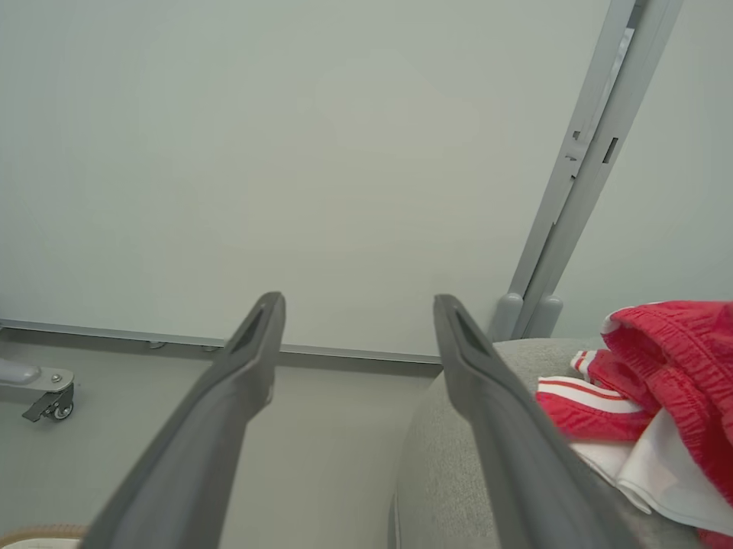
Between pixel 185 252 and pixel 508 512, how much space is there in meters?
0.63

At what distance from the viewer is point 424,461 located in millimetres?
356

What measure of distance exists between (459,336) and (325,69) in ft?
1.54

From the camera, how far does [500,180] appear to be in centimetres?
54.9

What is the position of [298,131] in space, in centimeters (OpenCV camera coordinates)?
(-9.3, -19.6, 50.5)

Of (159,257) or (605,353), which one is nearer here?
(605,353)

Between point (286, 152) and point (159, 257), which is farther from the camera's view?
point (159, 257)

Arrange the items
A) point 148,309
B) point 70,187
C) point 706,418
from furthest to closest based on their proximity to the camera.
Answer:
point 148,309
point 70,187
point 706,418

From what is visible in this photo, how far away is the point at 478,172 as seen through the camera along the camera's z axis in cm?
54.3

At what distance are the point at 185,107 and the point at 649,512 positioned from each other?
60.7cm

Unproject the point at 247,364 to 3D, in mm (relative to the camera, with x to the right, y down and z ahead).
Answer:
(-26, 20, 81)

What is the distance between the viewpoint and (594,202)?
0.57 meters

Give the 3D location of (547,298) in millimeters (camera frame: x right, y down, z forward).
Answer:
(304, 41, 646)

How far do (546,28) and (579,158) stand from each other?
18.1 cm

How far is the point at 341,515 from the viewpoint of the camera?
52.9cm

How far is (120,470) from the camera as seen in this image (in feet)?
1.77

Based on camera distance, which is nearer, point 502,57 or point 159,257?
point 502,57

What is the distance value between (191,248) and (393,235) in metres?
0.33

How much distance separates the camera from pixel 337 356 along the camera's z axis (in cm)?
71.9

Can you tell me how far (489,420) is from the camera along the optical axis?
0.07 metres

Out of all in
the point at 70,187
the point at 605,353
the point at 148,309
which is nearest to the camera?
the point at 605,353

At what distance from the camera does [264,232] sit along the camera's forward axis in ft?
1.91

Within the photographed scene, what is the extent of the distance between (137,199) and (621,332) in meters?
0.62
